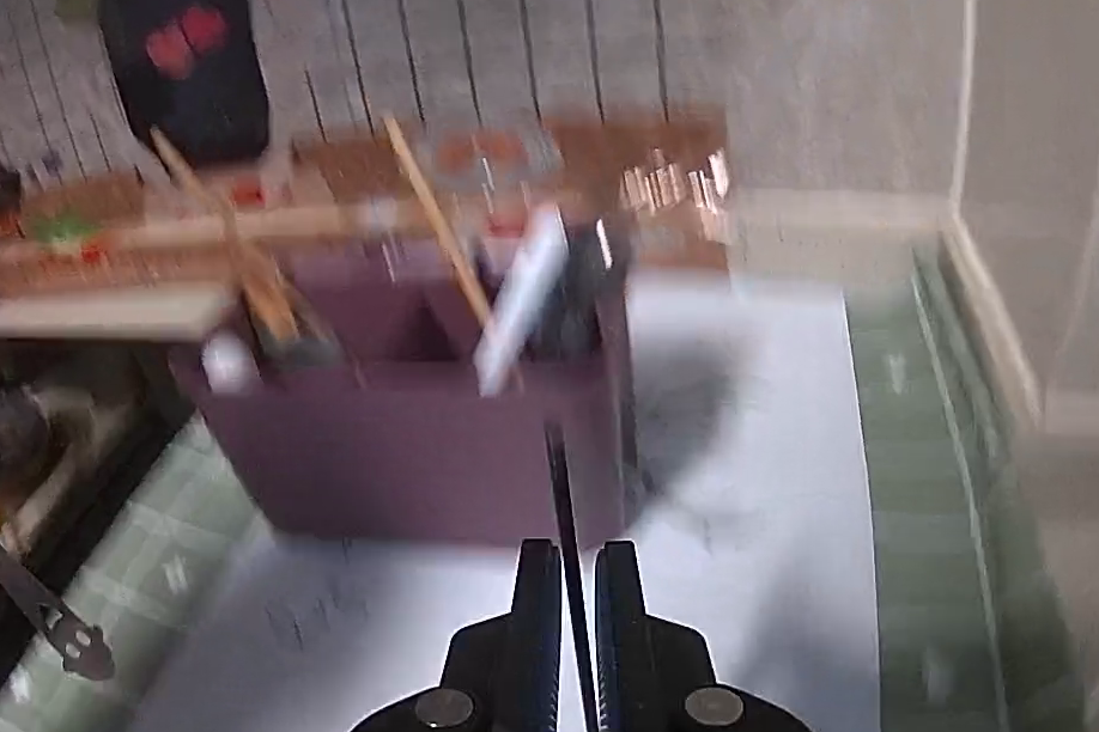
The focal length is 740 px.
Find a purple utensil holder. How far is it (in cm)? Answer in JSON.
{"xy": [386, 444], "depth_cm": 27.7}
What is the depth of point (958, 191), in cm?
40.9
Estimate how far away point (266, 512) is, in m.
0.328
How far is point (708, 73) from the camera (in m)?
0.408
